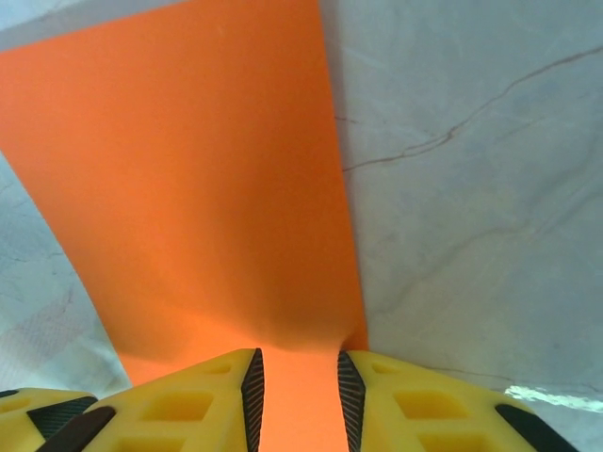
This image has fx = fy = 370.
Need to know if the point at x=209, y=437 is further from the camera than the point at x=258, y=310.

No

Let me know whether the point at x=426, y=217 is farther from the camera than 3cm.

Yes

From where the camera is, is the point at x=169, y=238 the more distant one compared to the point at x=399, y=282?

Yes

How far into the scene is the point at x=523, y=358, counting from the camera? Measure in cm.

7.1

please estimate depth for the point at x=423, y=374
Measure in cm.

7.3

